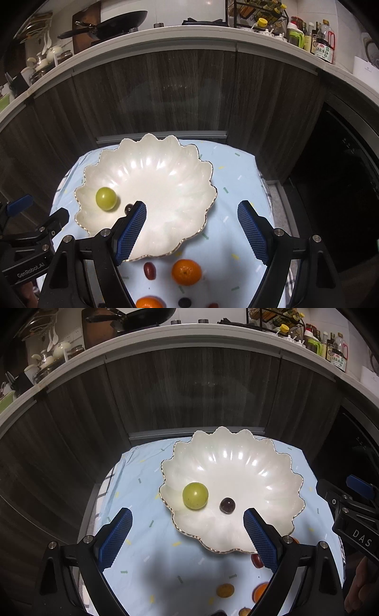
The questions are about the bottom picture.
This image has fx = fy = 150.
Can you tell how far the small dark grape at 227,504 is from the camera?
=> The small dark grape at 227,504 appears at a camera distance of 9.9 in.
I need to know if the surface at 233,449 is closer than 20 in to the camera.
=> yes
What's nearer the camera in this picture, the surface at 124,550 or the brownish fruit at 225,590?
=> Between the brownish fruit at 225,590 and the surface at 124,550, the nearer to the camera turns out to be the brownish fruit at 225,590.
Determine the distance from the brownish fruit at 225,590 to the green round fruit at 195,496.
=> The segment joining the brownish fruit at 225,590 and the green round fruit at 195,496 has a length of 6.7 in.
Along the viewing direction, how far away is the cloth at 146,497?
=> The camera sees the cloth at 146,497 at a depth of 11.8 in.
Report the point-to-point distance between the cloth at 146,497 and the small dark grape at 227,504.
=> Going straight from the cloth at 146,497 to the small dark grape at 227,504 covers 6.5 in.
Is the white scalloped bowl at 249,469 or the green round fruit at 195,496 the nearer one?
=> In this photo, of the white scalloped bowl at 249,469 and the green round fruit at 195,496, the one closer to the camera is the green round fruit.
